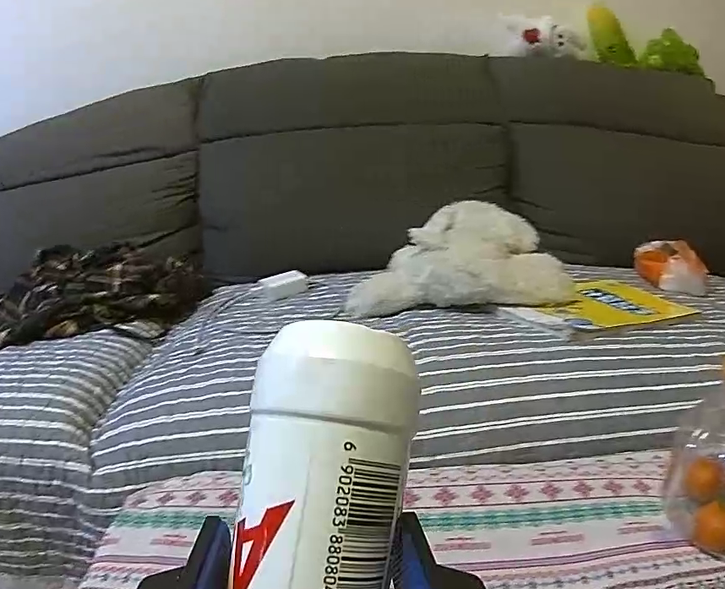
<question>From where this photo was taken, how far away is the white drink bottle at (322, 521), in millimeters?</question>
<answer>Approximately 88 mm</answer>
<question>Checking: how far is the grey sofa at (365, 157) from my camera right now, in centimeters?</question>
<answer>Approximately 92.2 cm</answer>
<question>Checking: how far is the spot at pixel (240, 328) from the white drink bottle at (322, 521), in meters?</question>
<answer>Approximately 0.585 m</answer>
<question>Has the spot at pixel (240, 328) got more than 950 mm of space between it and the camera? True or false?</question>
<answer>False</answer>
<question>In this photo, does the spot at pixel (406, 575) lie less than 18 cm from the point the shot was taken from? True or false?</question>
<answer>True</answer>
